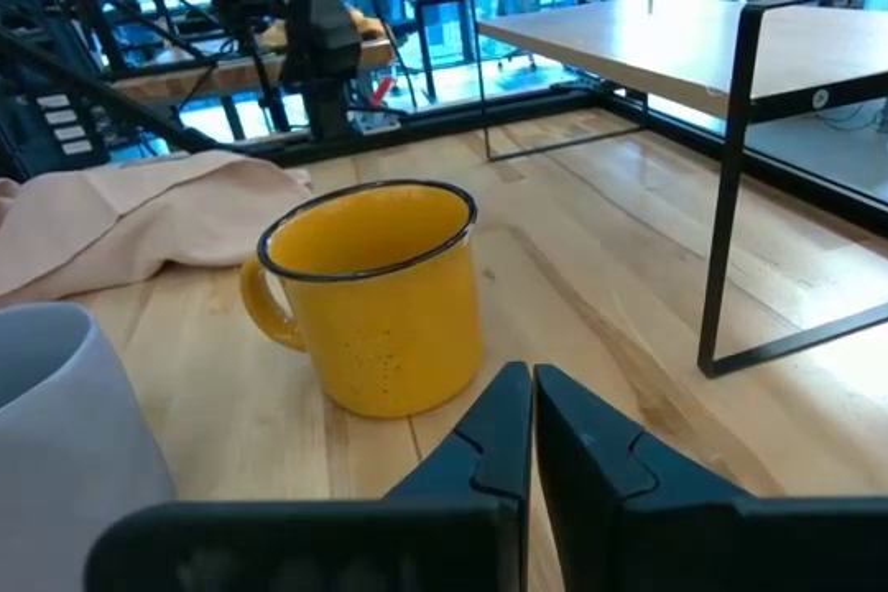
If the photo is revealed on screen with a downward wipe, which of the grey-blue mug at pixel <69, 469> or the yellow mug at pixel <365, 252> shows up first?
the yellow mug
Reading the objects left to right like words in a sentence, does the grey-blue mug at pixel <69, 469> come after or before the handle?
before
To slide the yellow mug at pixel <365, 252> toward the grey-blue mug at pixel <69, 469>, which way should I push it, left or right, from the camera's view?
left
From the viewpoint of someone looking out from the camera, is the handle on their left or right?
left
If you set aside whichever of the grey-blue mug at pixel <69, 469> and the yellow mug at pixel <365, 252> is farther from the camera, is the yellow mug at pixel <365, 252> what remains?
no
